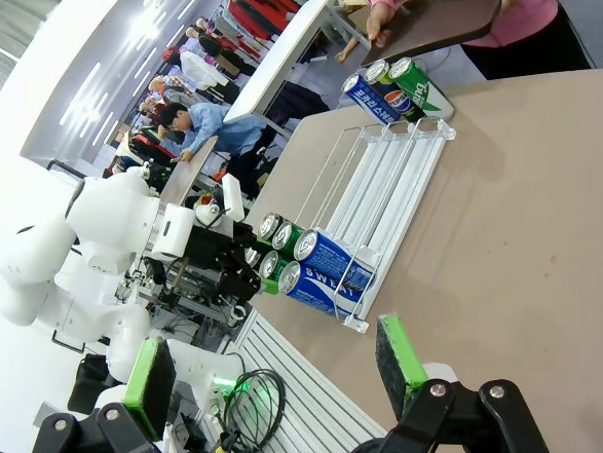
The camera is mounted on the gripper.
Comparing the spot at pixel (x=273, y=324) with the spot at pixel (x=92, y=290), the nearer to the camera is the spot at pixel (x=273, y=324).
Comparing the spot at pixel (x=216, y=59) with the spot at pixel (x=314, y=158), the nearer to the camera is the spot at pixel (x=314, y=158).
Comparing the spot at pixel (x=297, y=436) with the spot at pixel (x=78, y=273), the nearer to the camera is the spot at pixel (x=297, y=436).
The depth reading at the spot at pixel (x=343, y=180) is 83.4 cm.
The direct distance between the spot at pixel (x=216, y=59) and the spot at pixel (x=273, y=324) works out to 505.9 cm.
